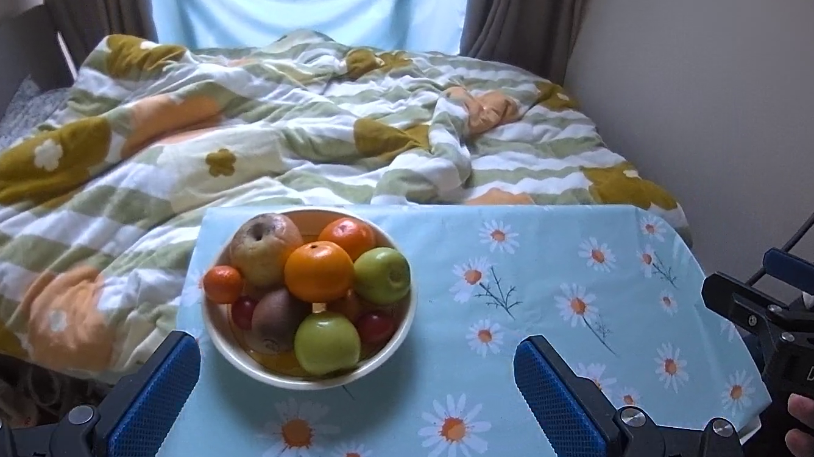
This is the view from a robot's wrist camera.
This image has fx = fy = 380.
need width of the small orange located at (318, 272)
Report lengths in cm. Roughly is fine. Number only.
6
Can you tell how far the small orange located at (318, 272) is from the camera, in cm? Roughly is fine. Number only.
30
